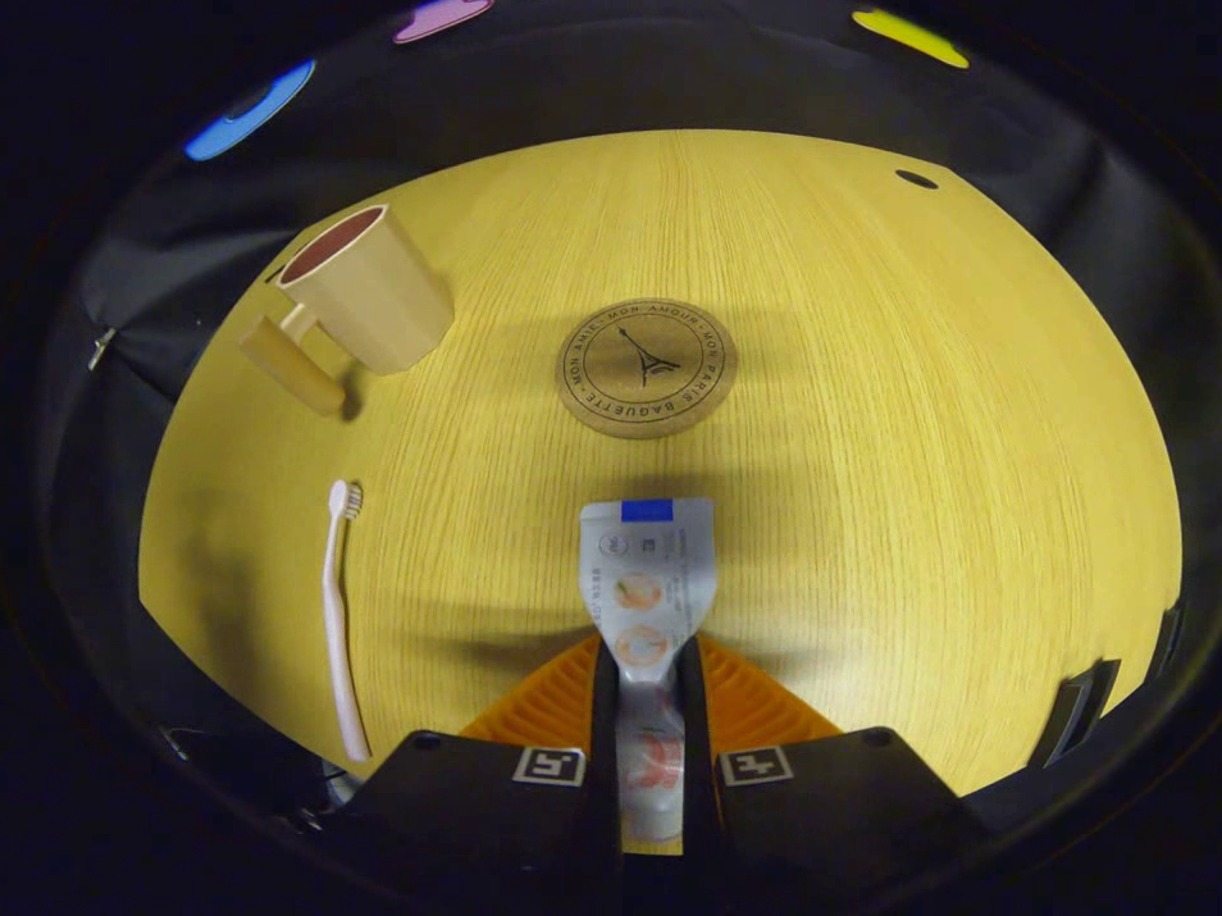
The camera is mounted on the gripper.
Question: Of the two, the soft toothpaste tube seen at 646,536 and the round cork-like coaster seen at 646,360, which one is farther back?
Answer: round cork-like coaster

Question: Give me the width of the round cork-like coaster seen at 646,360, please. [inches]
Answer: 3.7

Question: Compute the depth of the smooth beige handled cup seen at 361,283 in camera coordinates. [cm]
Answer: 16.4

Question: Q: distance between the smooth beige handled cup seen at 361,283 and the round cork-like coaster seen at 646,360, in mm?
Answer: 169

